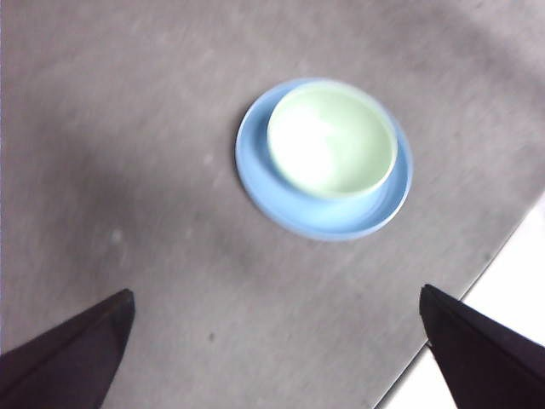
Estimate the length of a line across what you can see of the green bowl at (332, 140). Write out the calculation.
True size ≈ 14.2 cm
Opposite edges: (267, 139), (396, 139)
Apparent size = 396 - 267 = 129 px
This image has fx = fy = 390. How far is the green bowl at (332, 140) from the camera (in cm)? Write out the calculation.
Depth = focal length · true size / apparent size = 390 · 14.2 / 129 = 42.9 cm
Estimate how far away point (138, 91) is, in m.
0.451
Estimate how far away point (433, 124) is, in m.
0.510
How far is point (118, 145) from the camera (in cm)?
42.3
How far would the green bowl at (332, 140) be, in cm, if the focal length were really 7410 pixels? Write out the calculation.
Depth = focal length · true size / apparent size = 7410 · 14.2 / 129 = 815.7 cm
